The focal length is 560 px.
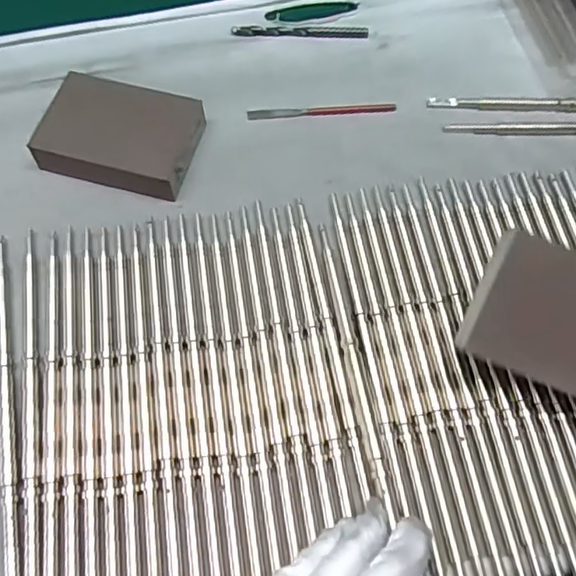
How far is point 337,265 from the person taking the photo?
35.4 cm

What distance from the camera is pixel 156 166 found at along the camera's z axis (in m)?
0.36

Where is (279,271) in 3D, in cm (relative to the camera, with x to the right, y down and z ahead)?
(-0.5, -1.0, 34.9)

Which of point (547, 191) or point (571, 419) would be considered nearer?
point (571, 419)

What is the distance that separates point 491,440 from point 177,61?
0.34m

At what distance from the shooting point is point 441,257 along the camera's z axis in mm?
359

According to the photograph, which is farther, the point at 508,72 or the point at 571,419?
the point at 508,72

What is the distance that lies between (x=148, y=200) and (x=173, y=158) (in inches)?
1.26

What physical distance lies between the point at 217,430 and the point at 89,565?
89 millimetres

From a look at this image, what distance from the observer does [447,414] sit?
315 mm

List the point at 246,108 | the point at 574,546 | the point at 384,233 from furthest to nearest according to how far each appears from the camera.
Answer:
1. the point at 246,108
2. the point at 384,233
3. the point at 574,546

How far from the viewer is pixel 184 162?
1.227ft

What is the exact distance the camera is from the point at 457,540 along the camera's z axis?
0.29 meters

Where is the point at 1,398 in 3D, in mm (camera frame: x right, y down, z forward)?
(-158, 61, 310)

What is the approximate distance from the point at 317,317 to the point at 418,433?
3.43 inches

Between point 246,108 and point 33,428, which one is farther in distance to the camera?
point 246,108

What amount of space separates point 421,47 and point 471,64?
0.04 meters

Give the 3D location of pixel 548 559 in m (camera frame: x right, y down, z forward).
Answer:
(0.132, 0.138, 0.286)

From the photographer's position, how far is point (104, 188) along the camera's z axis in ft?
1.23

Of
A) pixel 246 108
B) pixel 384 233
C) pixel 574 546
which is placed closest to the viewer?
pixel 574 546

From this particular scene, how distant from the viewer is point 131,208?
1.202 feet

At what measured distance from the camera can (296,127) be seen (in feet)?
1.32

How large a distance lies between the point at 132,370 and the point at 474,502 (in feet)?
0.66
